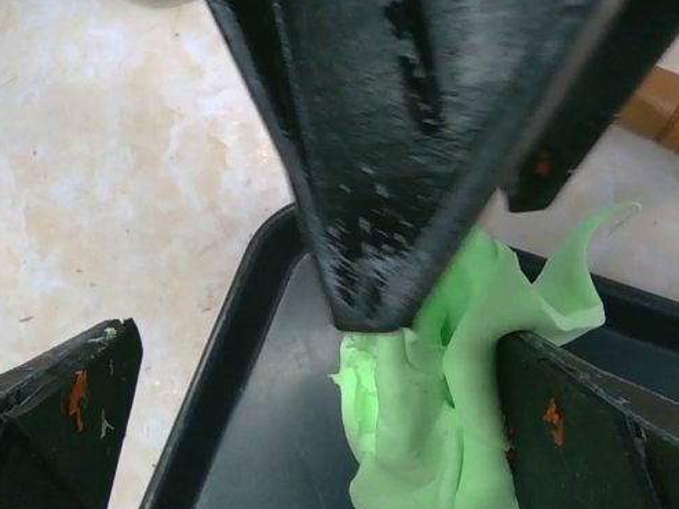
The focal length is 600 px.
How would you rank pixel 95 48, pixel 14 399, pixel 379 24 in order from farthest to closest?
pixel 95 48, pixel 14 399, pixel 379 24

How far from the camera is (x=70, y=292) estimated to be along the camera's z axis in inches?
11.45

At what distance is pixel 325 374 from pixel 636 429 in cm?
18.9

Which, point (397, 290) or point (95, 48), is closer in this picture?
point (397, 290)

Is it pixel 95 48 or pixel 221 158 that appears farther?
pixel 95 48

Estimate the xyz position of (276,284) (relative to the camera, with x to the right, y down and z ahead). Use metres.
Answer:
(-0.029, 0.014, 0.274)

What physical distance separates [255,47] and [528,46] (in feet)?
0.120

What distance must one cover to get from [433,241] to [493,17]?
0.029 meters

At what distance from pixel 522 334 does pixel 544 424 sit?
0.075 feet

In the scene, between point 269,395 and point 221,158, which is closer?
point 269,395

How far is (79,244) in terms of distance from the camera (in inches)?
11.67

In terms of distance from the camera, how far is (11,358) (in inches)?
11.28

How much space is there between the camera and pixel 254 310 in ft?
0.869

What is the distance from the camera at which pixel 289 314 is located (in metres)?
0.274

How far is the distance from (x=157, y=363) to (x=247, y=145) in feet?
0.378

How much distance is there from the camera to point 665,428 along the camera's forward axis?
3.35 inches

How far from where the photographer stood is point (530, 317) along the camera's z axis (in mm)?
127

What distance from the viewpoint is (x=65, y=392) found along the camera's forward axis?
0.357 feet

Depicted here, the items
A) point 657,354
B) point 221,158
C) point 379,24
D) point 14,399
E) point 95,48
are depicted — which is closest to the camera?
point 379,24

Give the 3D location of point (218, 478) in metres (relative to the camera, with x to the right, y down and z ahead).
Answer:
(-0.054, 0.099, 0.261)

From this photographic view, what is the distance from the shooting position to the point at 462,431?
13.3 centimetres

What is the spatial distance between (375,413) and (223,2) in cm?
10.2

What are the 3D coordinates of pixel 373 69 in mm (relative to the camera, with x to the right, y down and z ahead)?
(4, -23, 75)
